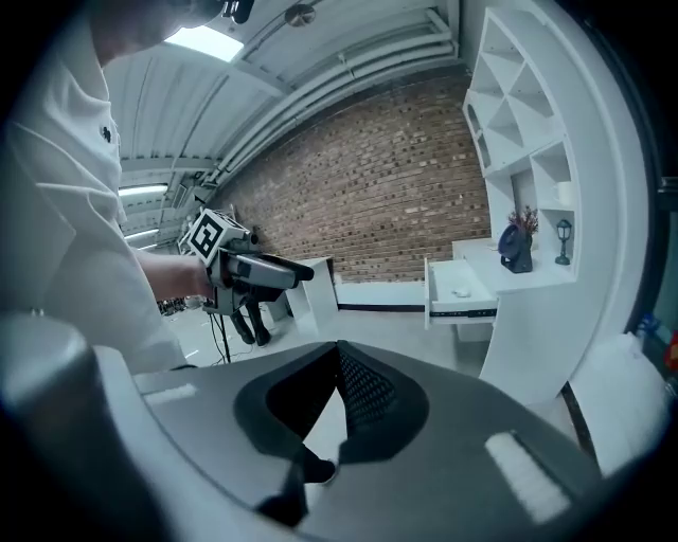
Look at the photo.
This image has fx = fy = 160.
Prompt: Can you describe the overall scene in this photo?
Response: A wide, rounded view shows a room with white furniture, a bare masonry wall and pipes along the ceiling. A person in a white top stands on the left with a gripper device at their hand. The dark jaws of another gripper fill the bottom of the view.

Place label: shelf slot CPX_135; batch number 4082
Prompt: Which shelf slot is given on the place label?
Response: The shelf slot given is CPX_135.

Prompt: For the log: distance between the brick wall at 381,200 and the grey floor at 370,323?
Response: 1.31 m.

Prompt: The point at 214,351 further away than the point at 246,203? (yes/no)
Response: No.

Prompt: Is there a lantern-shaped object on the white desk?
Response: Yes, there is.

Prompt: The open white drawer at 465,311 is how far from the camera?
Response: 0.50 m.

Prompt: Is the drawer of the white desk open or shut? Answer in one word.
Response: Open

